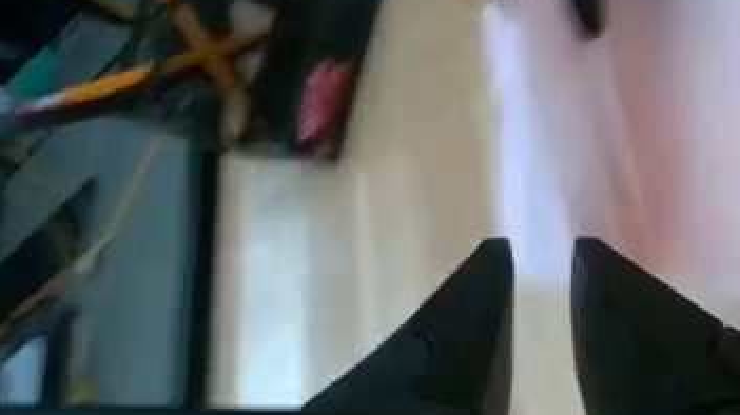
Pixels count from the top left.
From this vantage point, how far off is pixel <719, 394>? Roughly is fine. ~6 centimeters
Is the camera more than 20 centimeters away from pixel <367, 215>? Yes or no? yes
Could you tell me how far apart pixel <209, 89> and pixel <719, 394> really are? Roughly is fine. ~40 centimeters
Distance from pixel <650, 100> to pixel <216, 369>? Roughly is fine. ~38 centimeters
